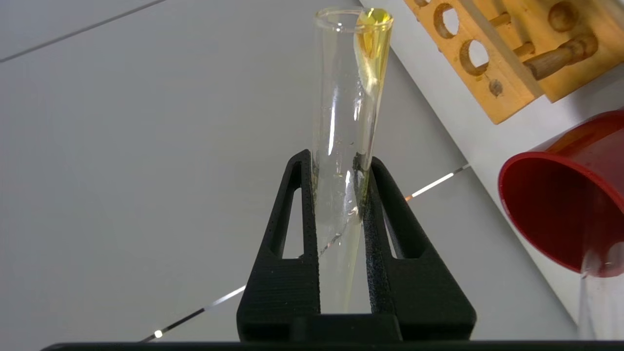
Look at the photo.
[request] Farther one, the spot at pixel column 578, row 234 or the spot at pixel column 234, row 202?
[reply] the spot at pixel column 234, row 202
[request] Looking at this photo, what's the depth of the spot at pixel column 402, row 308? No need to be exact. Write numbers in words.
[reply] seven centimetres
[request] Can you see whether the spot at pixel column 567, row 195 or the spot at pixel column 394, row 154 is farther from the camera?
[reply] the spot at pixel column 394, row 154
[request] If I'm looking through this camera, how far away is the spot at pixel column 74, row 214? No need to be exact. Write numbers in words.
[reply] thirty-eight centimetres
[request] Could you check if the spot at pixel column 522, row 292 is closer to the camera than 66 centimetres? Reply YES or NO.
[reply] YES
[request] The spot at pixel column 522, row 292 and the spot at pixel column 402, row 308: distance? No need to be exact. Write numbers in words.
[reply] thirty-nine centimetres
